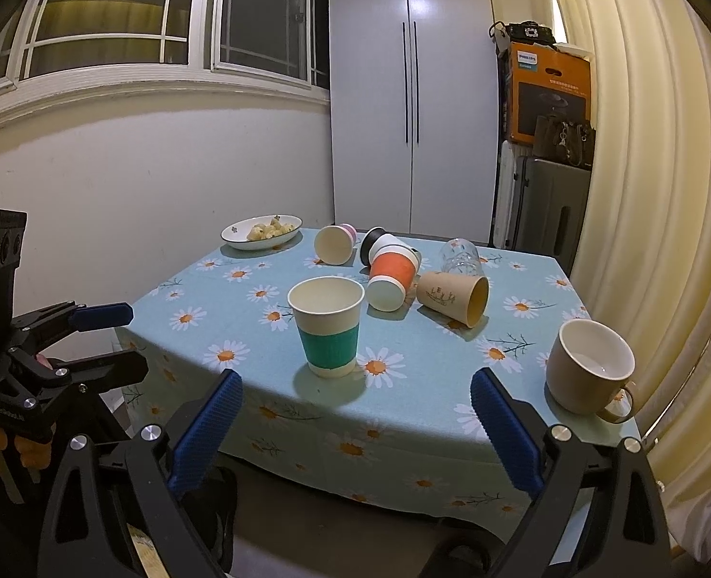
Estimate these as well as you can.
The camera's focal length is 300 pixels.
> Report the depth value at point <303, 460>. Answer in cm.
34.9
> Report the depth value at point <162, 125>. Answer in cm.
63.4
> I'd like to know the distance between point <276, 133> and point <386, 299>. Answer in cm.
115.9
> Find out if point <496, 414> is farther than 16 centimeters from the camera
no
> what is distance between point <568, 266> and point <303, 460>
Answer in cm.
131.9
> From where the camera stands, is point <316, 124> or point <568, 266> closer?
point <568, 266>
